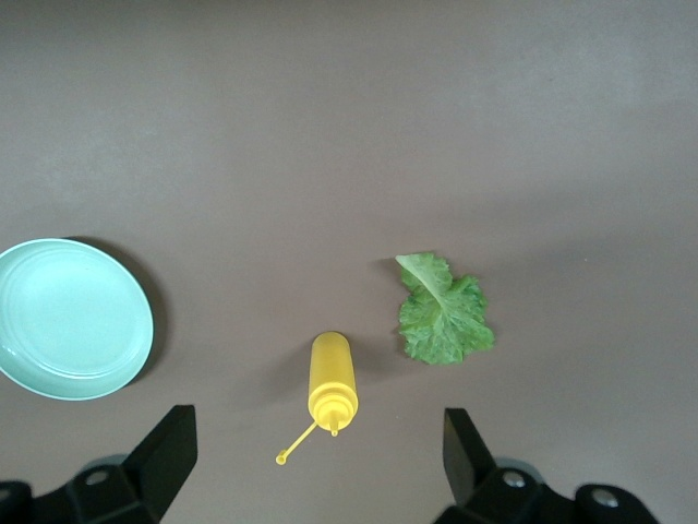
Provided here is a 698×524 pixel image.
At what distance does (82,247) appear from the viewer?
47.2 cm

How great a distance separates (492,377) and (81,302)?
0.522m

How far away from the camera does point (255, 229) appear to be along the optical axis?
49.6 centimetres

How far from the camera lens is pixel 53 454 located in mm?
549

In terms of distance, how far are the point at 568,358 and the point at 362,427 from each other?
28.8 cm

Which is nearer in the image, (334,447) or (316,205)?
(316,205)

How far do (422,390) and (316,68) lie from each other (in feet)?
1.357

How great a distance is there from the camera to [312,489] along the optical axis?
581 mm

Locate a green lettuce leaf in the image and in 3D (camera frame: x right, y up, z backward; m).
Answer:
(442, 317), at (0.111, -0.065, -0.516)

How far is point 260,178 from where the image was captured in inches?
19.03

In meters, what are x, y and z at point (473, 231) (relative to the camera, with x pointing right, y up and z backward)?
(0.148, 0.039, -0.511)

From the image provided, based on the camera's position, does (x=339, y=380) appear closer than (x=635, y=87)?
Yes

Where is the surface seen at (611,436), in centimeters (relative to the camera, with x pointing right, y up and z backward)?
(36.4, -24.1, -58.6)

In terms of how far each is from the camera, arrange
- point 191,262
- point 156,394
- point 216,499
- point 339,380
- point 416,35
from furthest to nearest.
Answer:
point 216,499
point 156,394
point 191,262
point 416,35
point 339,380

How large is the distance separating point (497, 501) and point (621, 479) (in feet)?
2.203

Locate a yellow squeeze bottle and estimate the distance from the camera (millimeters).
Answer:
[333,382], 403 millimeters

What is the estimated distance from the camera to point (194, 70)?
45.4cm

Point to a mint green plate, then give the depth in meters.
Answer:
(72,318), 0.504 meters

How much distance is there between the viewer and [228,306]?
51.6 centimetres

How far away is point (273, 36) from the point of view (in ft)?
1.479
